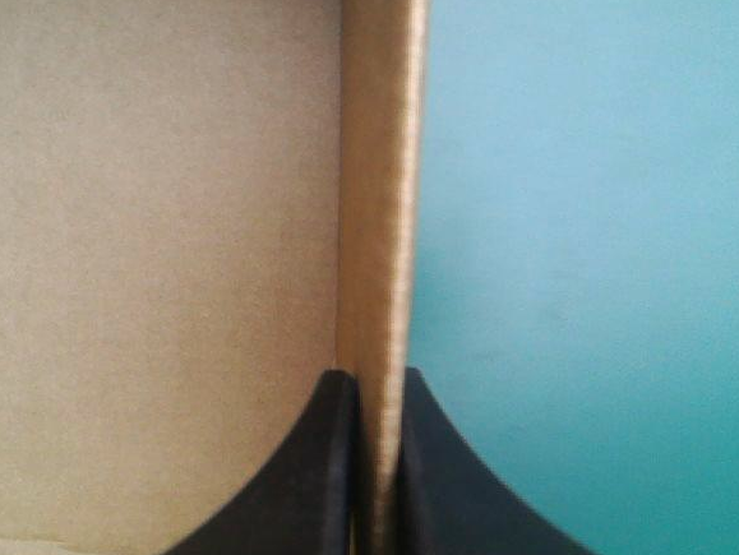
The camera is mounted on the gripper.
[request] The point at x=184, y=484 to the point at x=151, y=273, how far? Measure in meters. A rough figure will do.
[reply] 0.06
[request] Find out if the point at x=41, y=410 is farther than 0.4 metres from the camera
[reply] no
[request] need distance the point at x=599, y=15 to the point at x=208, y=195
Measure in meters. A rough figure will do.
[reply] 0.13
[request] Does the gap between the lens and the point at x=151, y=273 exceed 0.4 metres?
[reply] no
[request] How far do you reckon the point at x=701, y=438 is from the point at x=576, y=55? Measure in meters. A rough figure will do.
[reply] 0.13
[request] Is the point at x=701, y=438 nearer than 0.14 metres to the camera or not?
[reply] no
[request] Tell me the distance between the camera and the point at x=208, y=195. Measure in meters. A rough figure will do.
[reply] 0.17
